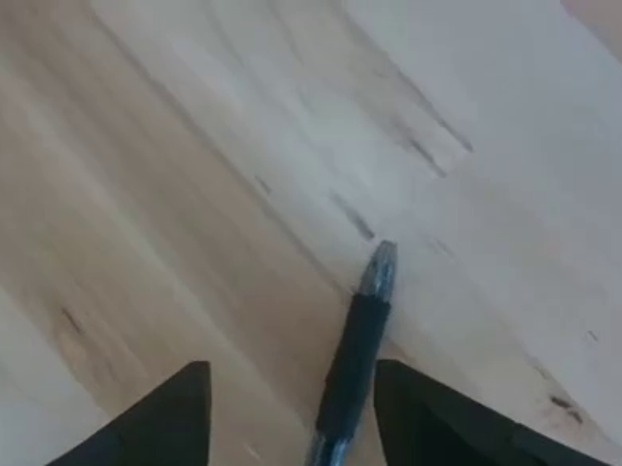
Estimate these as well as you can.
Is the black pen within a radius of 6 centimeters around the gripper fingertips?
Answer:
yes
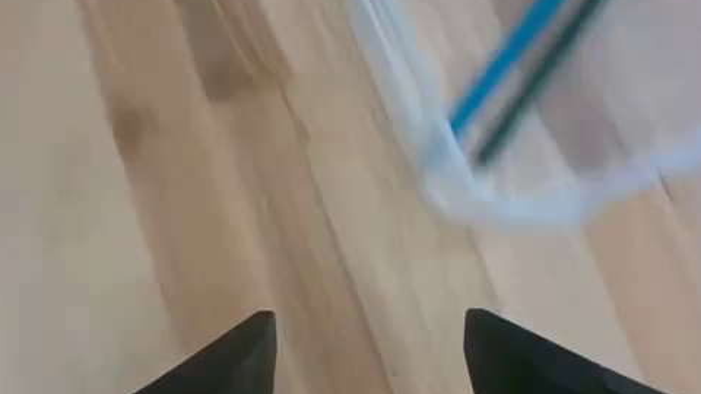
Is the dark pencil at (549, 67) within a radius of 20 centimeters around the gripper fingertips?
Answer:
yes
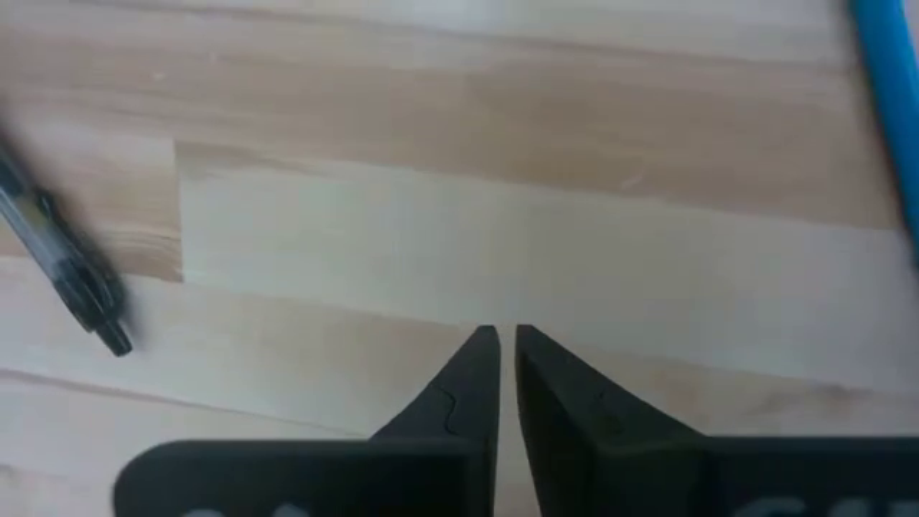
Is the blue pencil at (883, 72) within a radius of 21 centimeters around the gripper fingertips?
Answer:
yes
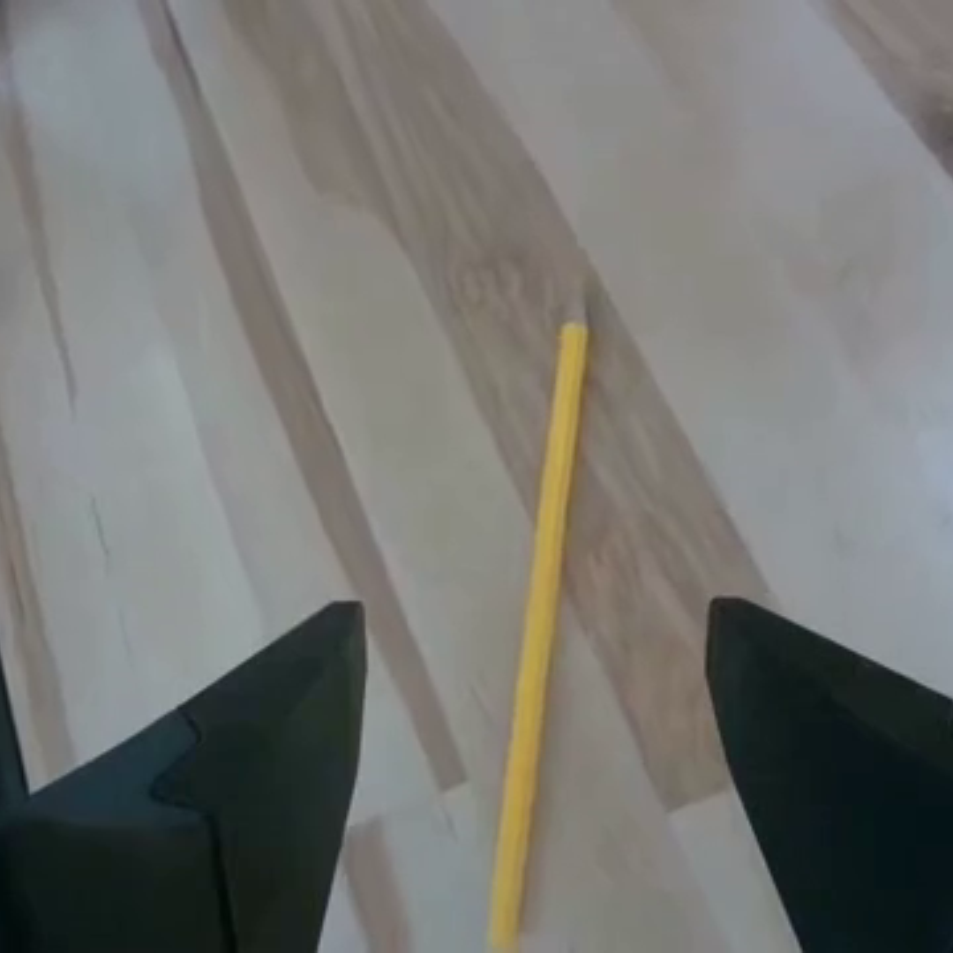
Is the pencil at (536, 610) within a radius of 5.4 centimeters around the gripper fingertips?
Answer:
no
